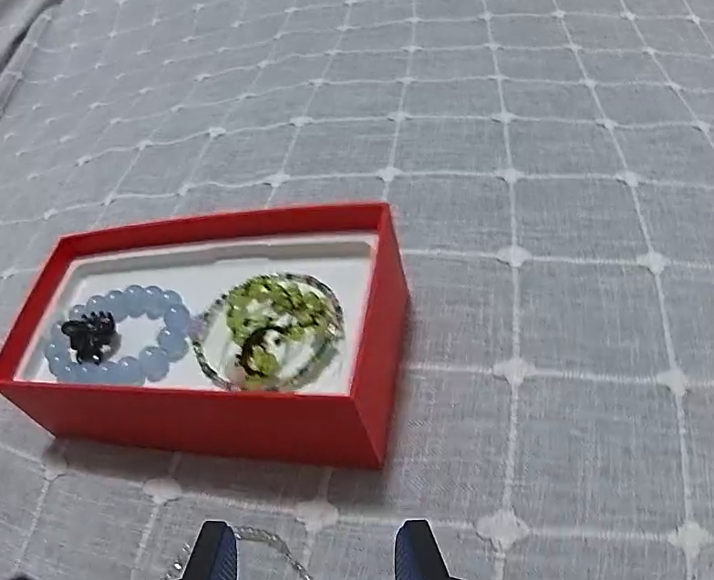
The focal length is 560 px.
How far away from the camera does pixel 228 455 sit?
0.23 m

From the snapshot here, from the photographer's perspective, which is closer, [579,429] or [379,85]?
[579,429]

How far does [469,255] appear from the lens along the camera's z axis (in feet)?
0.93

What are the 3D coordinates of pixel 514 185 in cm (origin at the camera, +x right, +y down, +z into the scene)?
(9.2, -6.3, 31.7)

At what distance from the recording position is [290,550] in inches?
7.75

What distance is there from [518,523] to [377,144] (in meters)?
0.27

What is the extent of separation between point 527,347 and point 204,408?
0.454ft

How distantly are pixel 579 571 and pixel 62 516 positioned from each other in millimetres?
227

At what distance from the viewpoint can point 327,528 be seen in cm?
20.0

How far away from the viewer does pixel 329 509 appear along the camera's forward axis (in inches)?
8.11

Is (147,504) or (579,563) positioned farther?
(147,504)

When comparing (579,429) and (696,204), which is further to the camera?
(696,204)

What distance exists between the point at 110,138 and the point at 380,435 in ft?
1.40

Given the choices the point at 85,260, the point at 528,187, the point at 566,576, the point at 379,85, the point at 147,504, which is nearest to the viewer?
the point at 566,576

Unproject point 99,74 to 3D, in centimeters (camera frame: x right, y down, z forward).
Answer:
(-33.4, -30.6, 66.1)

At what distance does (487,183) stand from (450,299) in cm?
9.5

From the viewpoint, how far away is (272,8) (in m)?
0.63

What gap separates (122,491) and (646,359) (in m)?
0.24

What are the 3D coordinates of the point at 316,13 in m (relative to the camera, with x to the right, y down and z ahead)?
(-0.040, -0.322, 0.589)

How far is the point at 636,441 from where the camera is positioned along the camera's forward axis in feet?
0.64

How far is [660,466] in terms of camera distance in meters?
0.19

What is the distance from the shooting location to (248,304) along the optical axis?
0.23 m

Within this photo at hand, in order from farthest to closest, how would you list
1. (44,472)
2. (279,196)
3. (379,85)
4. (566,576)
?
(379,85) > (279,196) > (44,472) > (566,576)
